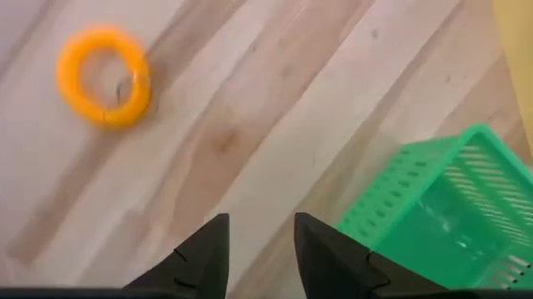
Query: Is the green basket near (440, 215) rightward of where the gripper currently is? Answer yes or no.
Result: Yes
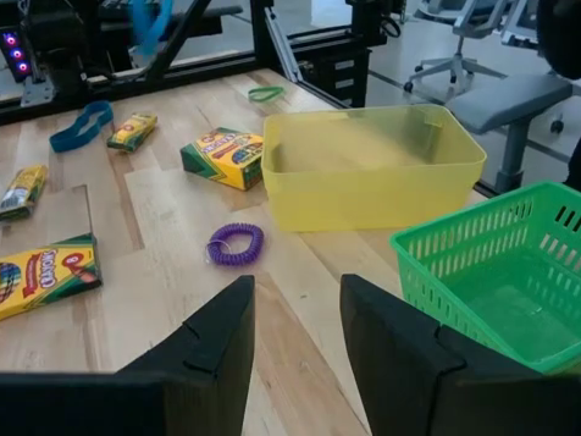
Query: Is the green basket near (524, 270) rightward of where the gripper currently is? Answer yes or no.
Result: Yes
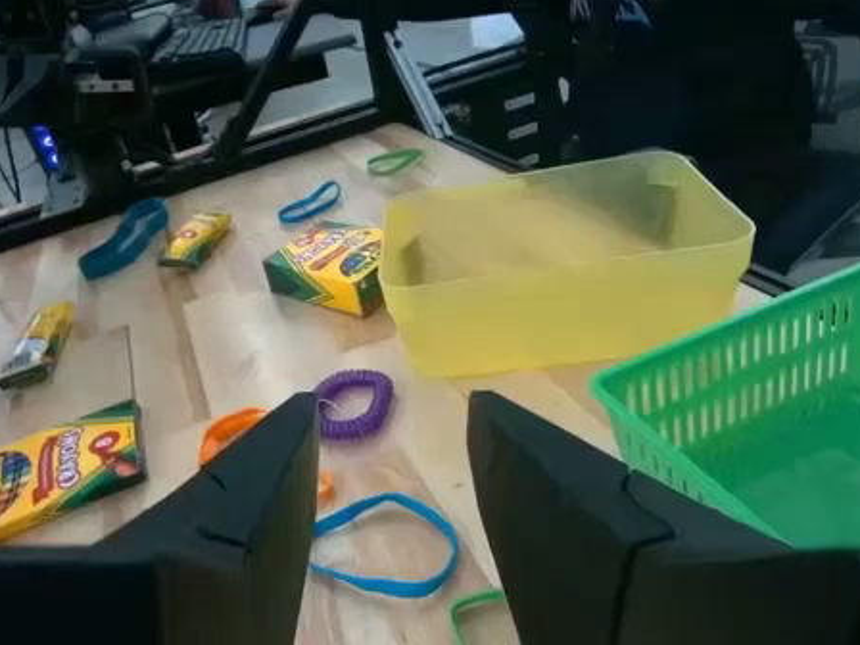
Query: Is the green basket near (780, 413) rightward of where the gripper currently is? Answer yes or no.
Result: Yes
